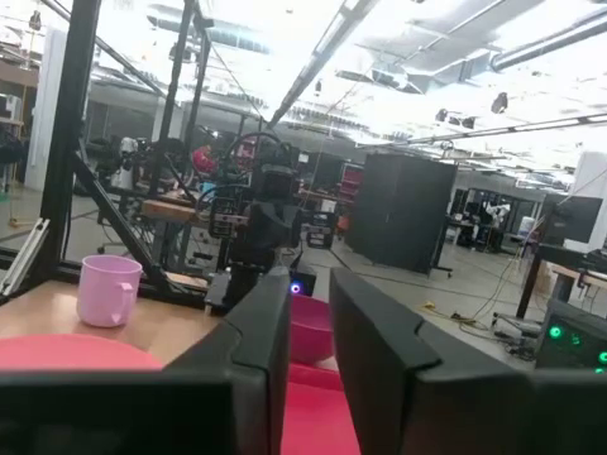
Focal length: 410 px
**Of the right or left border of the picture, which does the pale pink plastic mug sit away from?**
right

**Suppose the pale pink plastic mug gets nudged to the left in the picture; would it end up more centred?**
no

